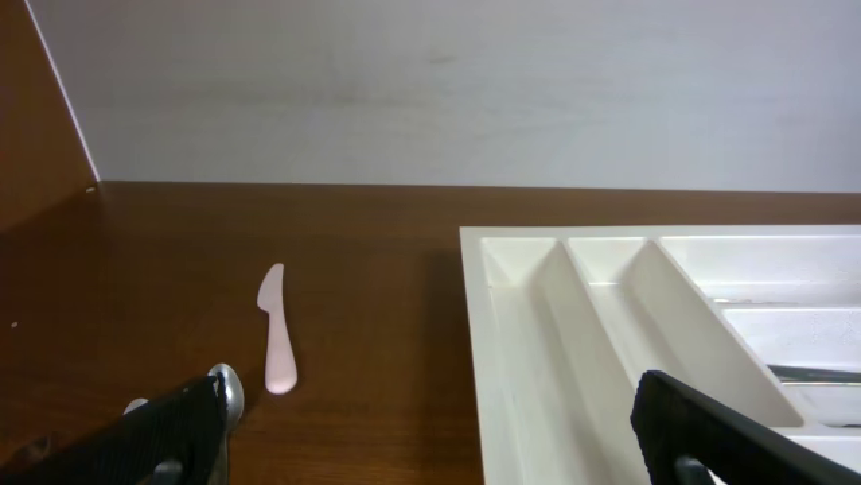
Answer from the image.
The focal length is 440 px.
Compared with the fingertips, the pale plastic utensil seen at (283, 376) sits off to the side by 10.5 cm left.
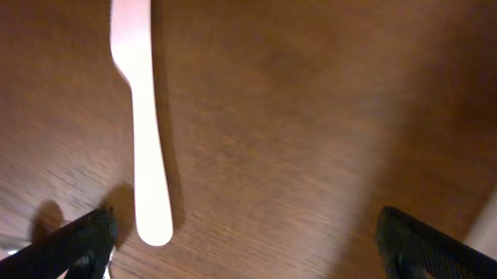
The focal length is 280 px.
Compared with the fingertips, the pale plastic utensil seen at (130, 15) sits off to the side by 5.9 cm left.
